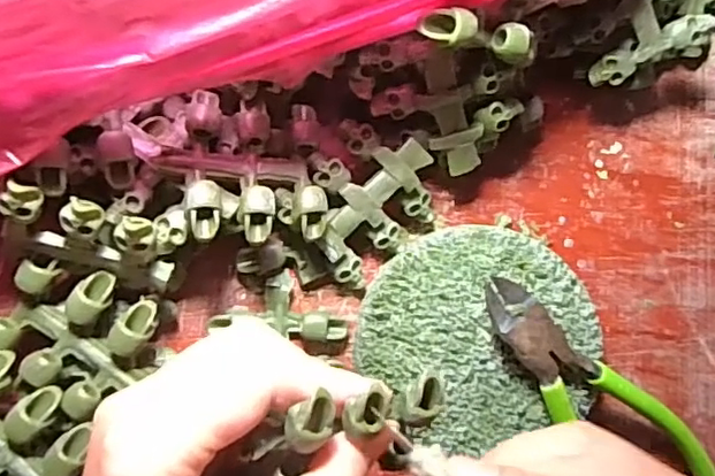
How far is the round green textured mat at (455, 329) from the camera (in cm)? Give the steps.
Endpoints: (352, 348), (604, 350)
True span ≈ 10.9 cm
Apparent span = √((604 − 352)² + (350 − 348)²) = 252 px
Focal length ≈ 650 px
Depth = focal length × true span ÷ apparent span = 650 × 10.9 ÷ 252 = 28.1 cm
